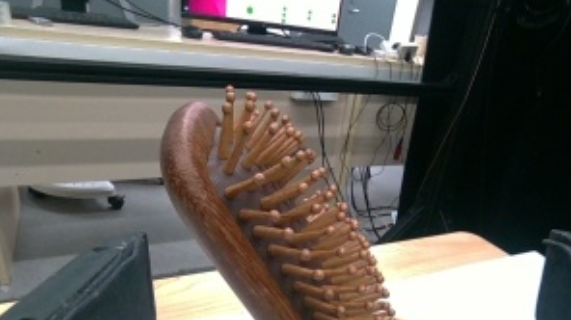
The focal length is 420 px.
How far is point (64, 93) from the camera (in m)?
1.118
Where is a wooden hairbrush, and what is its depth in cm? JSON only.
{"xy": [286, 245], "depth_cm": 11.6}
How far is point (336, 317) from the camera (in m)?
0.124
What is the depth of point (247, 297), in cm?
11.4
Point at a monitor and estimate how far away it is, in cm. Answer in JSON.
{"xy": [305, 12], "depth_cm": 160.3}
